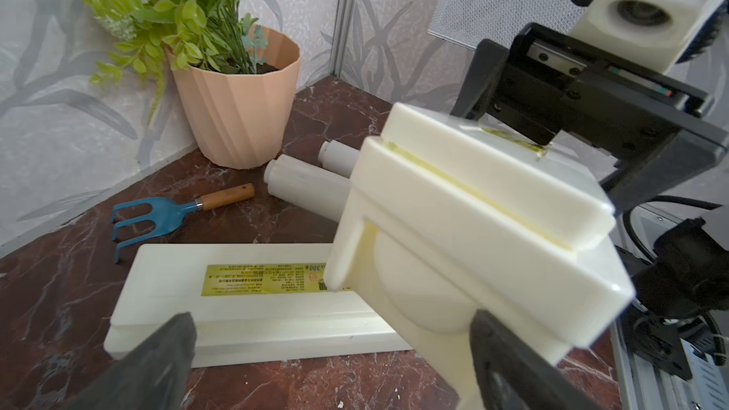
For the bottom dispenser at (237, 309) versus the wooden handle at (227, 197), the item nearer the tool tip is the bottom dispenser.
